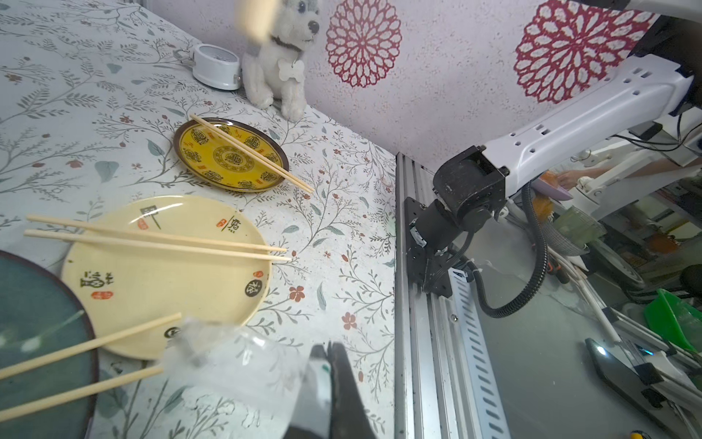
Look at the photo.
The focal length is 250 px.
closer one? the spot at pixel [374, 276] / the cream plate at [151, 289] The cream plate at [151, 289]
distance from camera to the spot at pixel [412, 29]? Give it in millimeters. 520 millimeters
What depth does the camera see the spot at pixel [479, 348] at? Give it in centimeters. 31.7 centimeters
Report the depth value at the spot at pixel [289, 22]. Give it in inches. 15.9 inches
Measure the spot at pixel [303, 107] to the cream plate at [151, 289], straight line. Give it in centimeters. 41.6 centimeters
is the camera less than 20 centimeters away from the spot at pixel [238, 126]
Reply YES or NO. NO
